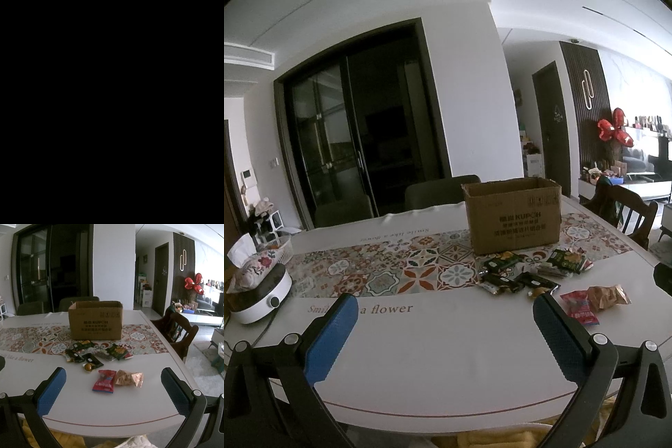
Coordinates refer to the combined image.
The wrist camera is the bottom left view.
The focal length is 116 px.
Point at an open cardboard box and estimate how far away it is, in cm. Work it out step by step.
Pixel: (96, 322)
Opposite edges: (69, 320), (122, 320)
Span in the image = 122 − 69 = 53 px
True span ≈ 22.7 cm
Depth = focal length × true span / span in the image = 116 × 22.7 / 53 = 49.7 cm
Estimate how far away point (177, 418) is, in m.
0.195
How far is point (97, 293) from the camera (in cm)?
158.9
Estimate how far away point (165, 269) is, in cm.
256.5
